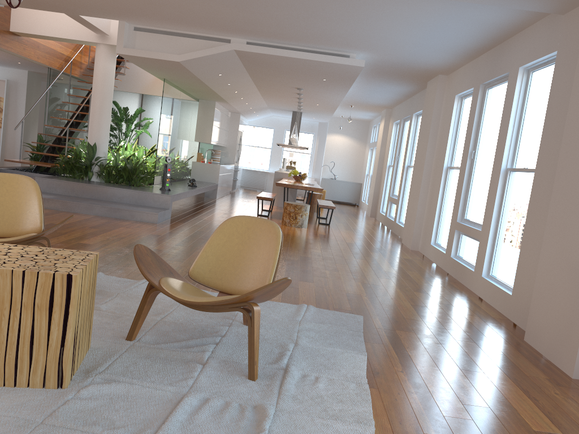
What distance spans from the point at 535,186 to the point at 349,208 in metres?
10.1

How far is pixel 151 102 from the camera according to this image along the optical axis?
12.4 meters

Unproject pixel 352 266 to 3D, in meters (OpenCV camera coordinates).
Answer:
(0.74, 0.58, 5.87)

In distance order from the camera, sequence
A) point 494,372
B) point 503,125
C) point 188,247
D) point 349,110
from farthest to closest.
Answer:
point 349,110 > point 188,247 > point 503,125 > point 494,372

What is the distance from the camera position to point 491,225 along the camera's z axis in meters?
5.12

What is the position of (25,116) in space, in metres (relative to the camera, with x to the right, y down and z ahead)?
(-4.55, -1.74, 8.65)

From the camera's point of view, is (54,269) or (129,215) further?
(129,215)

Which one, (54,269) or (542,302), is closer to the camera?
(54,269)

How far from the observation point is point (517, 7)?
415cm

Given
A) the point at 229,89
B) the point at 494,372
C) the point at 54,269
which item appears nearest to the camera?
the point at 54,269

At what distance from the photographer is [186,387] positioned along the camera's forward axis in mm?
2337

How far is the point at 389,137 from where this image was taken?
12.0 m

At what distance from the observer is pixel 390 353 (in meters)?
3.18

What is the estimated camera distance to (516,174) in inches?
191

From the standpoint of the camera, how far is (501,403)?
8.73 feet

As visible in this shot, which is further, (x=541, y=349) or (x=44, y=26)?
(x=44, y=26)

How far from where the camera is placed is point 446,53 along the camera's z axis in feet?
20.6

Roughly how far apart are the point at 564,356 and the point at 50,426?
3.05 m

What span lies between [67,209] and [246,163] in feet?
33.6

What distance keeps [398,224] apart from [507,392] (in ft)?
22.8

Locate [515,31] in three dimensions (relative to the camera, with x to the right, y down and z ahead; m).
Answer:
(2.28, -1.87, 5.04)

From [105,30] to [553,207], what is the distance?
6.92m

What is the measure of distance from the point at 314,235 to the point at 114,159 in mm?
3583
